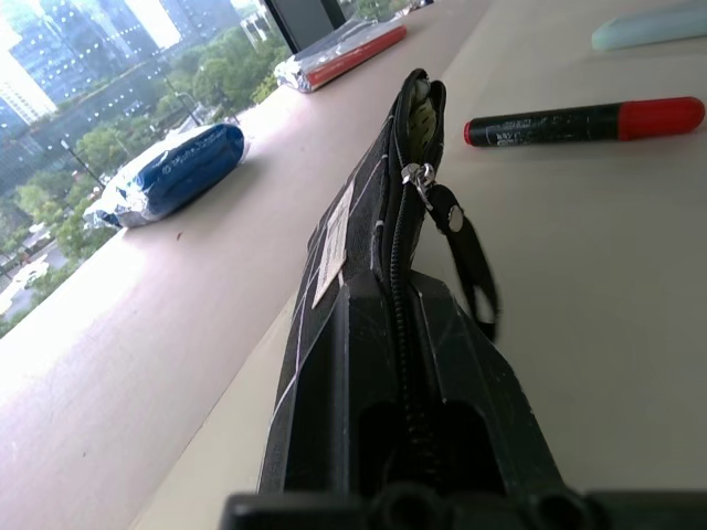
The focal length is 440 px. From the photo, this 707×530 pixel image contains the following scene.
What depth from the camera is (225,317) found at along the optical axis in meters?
0.265

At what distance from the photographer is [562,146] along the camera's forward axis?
237 mm

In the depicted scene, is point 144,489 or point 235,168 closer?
point 144,489

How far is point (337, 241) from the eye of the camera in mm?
133

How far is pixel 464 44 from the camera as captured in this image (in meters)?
0.438

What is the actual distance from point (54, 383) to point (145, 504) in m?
0.168

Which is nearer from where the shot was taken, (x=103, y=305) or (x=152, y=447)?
(x=152, y=447)

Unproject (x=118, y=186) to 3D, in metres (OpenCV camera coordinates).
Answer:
(-0.244, -0.085, 0.452)

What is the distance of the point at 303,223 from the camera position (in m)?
0.309

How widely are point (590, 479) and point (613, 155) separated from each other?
0.533 feet

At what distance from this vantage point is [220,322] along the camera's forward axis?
263 millimetres

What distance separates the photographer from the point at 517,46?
0.368 metres

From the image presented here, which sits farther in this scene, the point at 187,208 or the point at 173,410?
the point at 187,208

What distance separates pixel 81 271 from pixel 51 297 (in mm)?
39

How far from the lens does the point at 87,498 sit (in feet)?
0.663

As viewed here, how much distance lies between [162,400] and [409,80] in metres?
0.199

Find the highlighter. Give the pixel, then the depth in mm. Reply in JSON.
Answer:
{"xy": [651, 25], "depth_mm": 270}

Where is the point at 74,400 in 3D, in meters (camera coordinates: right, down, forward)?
(-0.175, 0.084, 0.273)

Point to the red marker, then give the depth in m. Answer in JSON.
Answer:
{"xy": [583, 120], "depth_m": 0.219}
